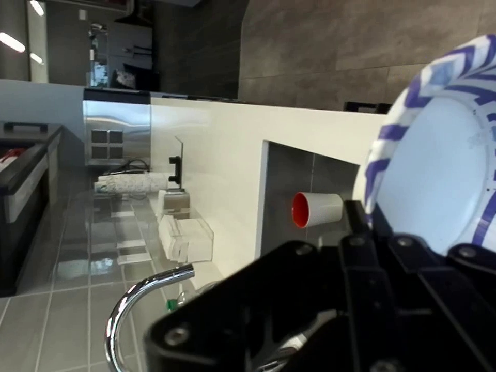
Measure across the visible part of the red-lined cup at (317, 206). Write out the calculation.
Actual span ≈ 8.1 cm
Opposite edges: (317, 193), (317, 225)
Apparent span = 225 - 193 = 32 px
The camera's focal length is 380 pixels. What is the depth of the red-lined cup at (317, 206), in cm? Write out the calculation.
Distance from the camera = focal length * actual span / apparent span = 380 * 8.1 / 32 = 96.2 cm
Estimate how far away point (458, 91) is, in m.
0.176
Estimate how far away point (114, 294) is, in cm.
115.8
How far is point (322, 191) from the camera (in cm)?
107.1
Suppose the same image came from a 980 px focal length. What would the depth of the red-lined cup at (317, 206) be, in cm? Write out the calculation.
Distance from the camera = focal length * actual span / apparent span = 980 * 8.1 / 32 = 248.1 cm
